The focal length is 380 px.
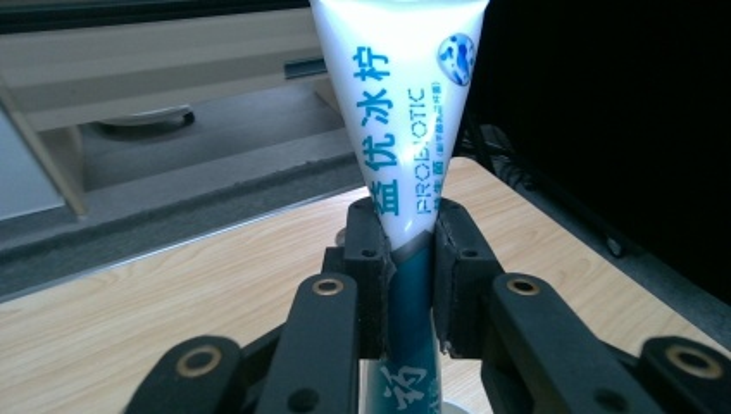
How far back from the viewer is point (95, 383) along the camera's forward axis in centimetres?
31.3

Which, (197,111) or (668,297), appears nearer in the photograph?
(668,297)

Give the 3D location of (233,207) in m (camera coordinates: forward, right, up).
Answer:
(1.389, -0.491, -0.002)

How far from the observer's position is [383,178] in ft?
0.28

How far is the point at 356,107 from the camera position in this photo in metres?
0.08

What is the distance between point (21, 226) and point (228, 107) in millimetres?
1014

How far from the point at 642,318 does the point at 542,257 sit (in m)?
0.11

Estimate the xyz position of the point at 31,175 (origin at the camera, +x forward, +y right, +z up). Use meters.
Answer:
(1.130, -1.017, 0.098)

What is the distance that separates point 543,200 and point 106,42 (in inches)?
63.09

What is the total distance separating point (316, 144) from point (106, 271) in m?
1.37

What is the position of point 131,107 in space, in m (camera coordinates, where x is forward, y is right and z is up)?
(1.196, -0.753, 0.320)

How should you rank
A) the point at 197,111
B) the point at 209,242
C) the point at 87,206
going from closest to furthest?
1. the point at 209,242
2. the point at 87,206
3. the point at 197,111

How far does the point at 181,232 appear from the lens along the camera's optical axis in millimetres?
1289

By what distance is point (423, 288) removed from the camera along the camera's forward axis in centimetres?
9.2

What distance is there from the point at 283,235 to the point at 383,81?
1.289 feet

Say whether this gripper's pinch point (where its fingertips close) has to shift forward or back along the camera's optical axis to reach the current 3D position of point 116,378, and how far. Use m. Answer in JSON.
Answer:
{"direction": "forward", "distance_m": 0.204}

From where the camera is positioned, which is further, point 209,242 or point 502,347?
point 209,242

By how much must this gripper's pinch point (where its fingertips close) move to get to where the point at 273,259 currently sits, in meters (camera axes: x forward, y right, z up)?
(0.311, -0.114, -0.052)

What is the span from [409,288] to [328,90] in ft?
6.57

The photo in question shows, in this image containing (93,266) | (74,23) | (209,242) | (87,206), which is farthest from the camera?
(87,206)

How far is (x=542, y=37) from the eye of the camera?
1.11 m

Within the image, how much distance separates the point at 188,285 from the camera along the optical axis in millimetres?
392

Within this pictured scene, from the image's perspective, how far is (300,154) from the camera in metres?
1.65

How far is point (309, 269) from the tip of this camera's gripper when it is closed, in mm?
317

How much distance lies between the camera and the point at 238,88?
1335 mm

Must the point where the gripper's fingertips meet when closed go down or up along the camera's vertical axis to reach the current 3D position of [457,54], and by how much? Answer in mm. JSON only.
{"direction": "up", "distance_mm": 40}

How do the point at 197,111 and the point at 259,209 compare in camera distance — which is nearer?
the point at 259,209
